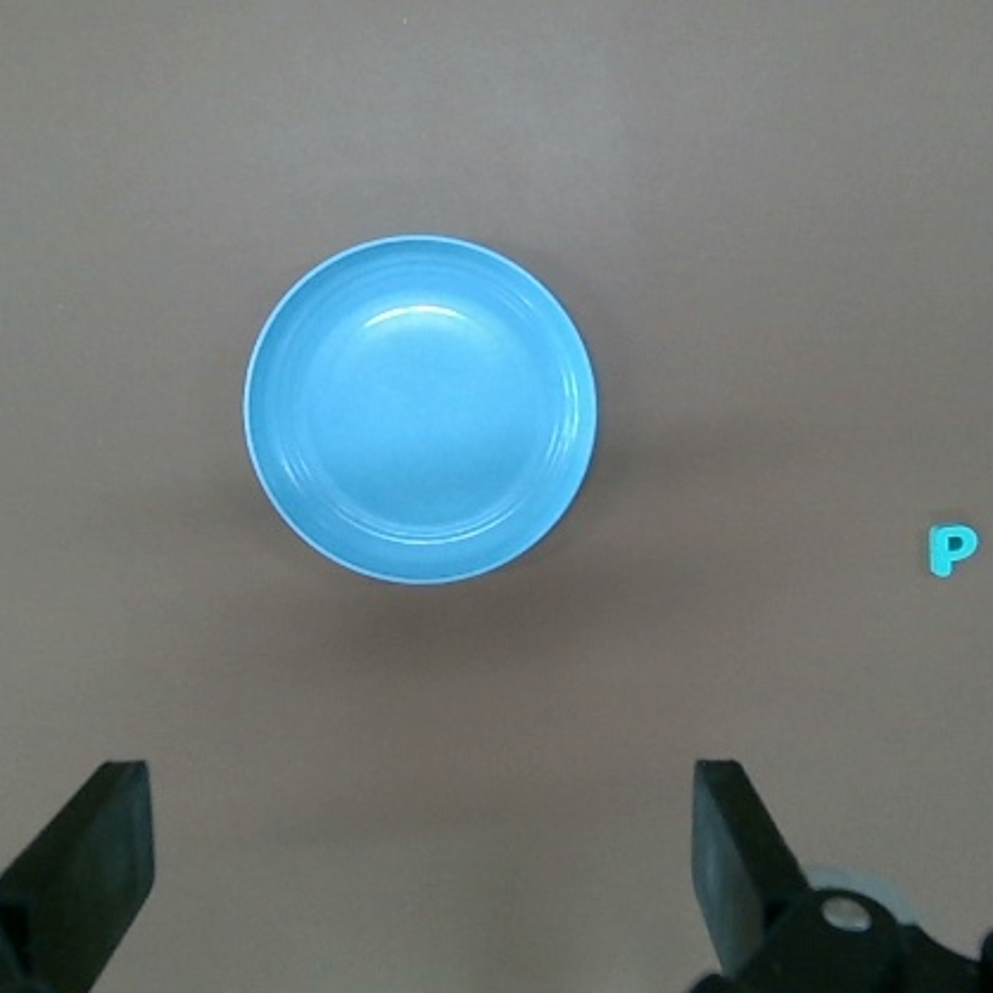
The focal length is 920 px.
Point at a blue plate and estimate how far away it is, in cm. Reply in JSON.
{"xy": [419, 400], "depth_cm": 53.3}
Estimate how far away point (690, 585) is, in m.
0.559
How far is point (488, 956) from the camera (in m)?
0.600
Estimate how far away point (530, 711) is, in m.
0.571
